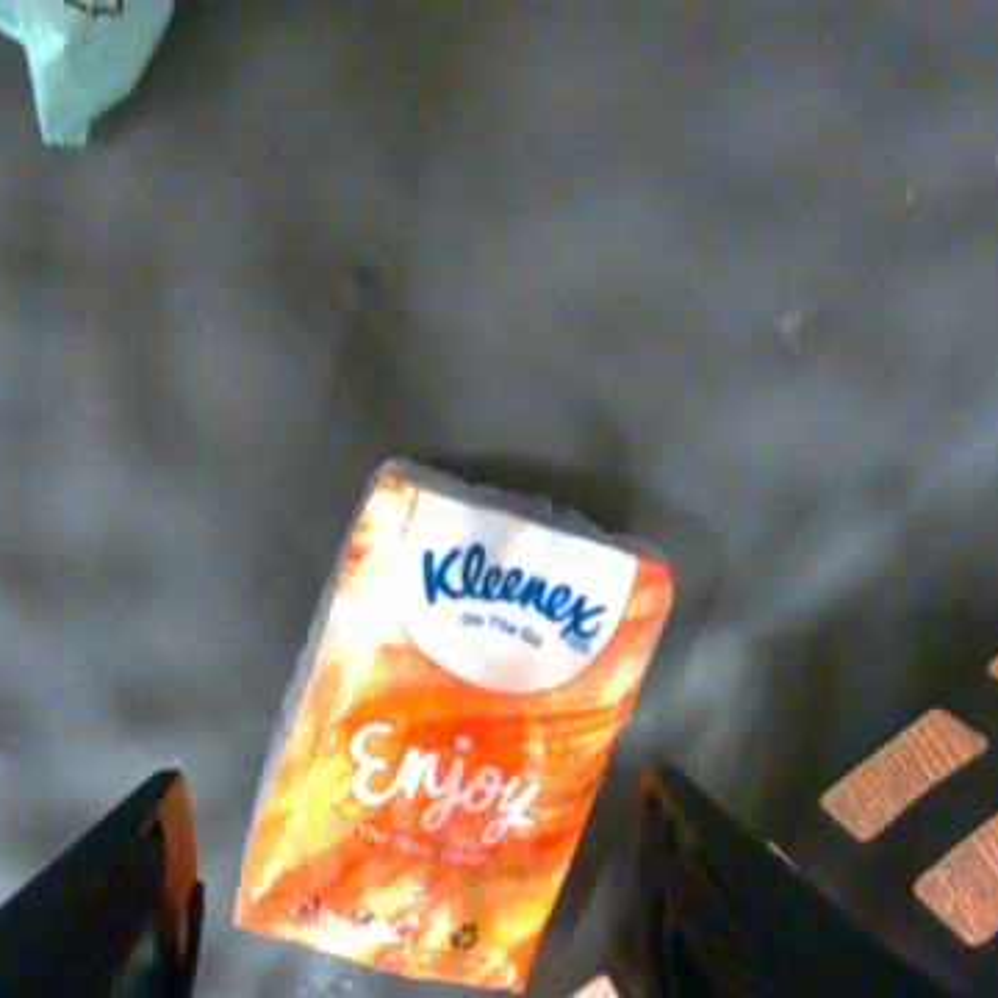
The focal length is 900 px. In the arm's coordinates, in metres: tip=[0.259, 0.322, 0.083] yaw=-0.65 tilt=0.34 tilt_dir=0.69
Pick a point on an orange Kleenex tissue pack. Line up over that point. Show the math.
Orange Kleenex tissue pack: pixel (461, 736)
Going straight down, the gripper lands at: (394, 701)
Error right in the picture ≈ 0.010 m
Error up in the picture ≈ -0.005 m
Picture right, in the arm's axes = (cos(yaw), sin(yaw)) = (cos(-0.65), sin(-0.65)) = (0.796, -0.605)
Picture up, in the arm's axes = (-sin(yaw), cos(yaw)) = (0.605, 0.796)
Move = error right · picture right + error up · picture up = 0.010 · (0.796, -0.605) + (-0.005) · (0.605, 0.796) = (0.005, -0.010) m
Goal = tip + move = (0.259, 0.322) + (0.005, -0.010) = (0.264, 0.312) m
Length of the move = √(0.005² + (-0.010)²) = 0.011 m
Lined up before moving (within 0.02 m)? 0.011 < 0.02, so yes
